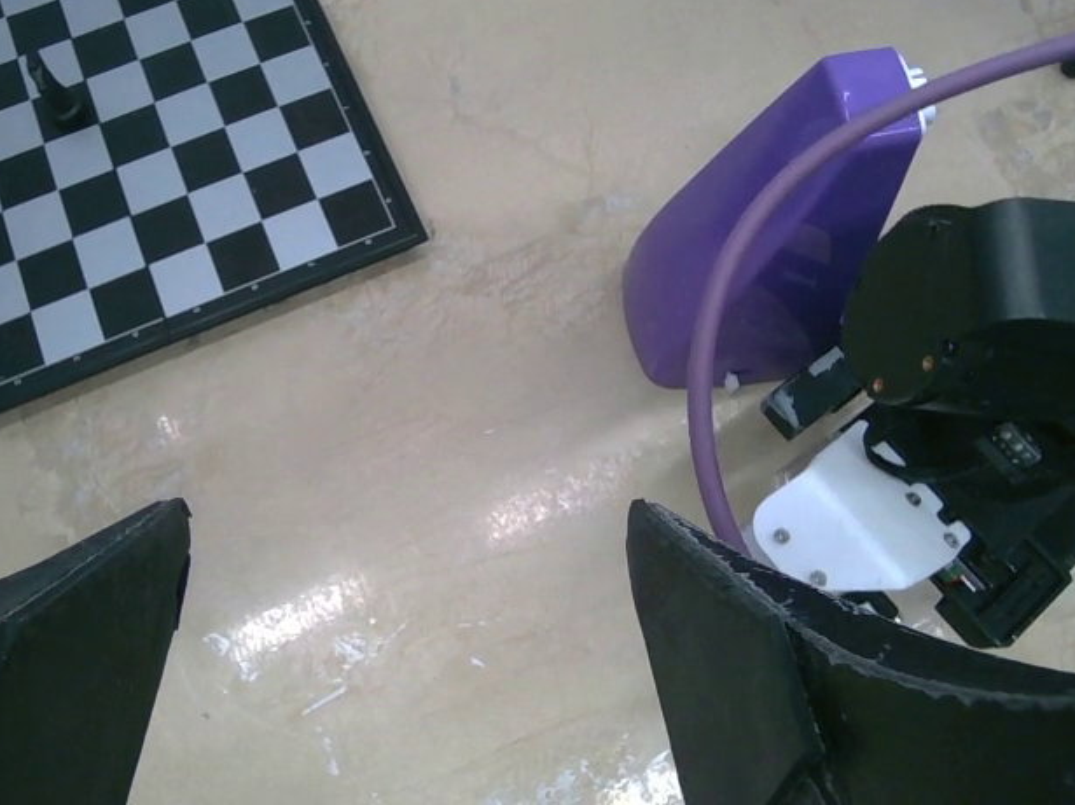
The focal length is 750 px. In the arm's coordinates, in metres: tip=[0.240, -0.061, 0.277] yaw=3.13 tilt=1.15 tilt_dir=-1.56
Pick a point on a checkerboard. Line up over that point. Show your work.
Checkerboard: at (65, 247)
Spot straight below the gripper: (451, 590)
Offset right in the picture ≈ -0.227 m
Offset up in the picture ≈ 0.196 m
Picture right, in the arm's axes = (cos(yaw), sin(yaw)) = (cos(3.13), sin(3.13)) = (-1.000, 0.012)
Picture up, in the arm's axes = (-sin(yaw), cos(yaw)) = (-0.012, -1.000)
Move = offset right · picture right + offset up · picture up = -0.227 · (-1.000, 0.012) + 0.196 · (-0.012, -1.000) = (0.225, -0.199) m
Target = tip + move = (0.240, -0.061) + (0.225, -0.199) = (0.465, -0.260) m
Distance to move = √(0.225² + (-0.199)²) = 0.300 m
Lined up already (within 0.02 m)? 0.300 ≥ 0.02, so no
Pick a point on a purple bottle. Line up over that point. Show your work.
Purple bottle: at (780, 325)
Spot straight below the gripper: (451, 590)
Offset right in the picture ≈ 0.163 m
Offset up in the picture ≈ 0.120 m
Picture right, in the arm's axes = (cos(yaw), sin(yaw)) = (cos(3.13), sin(3.13)) = (-1.000, 0.012)
Picture up, in the arm's axes = (-sin(yaw), cos(yaw)) = (-0.012, -1.000)
Move = offset right · picture right + offset up · picture up = 0.163 · (-1.000, 0.012) + 0.120 · (-0.012, -1.000) = (-0.164, -0.118) m
Target = tip + move = (0.240, -0.061) + (-0.164, -0.118) = (0.076, -0.179) m
Distance to move = √((-0.164)² + (-0.118)²) = 0.202 m
Lined up already (within 0.02 m)? 0.202 ≥ 0.02, so no
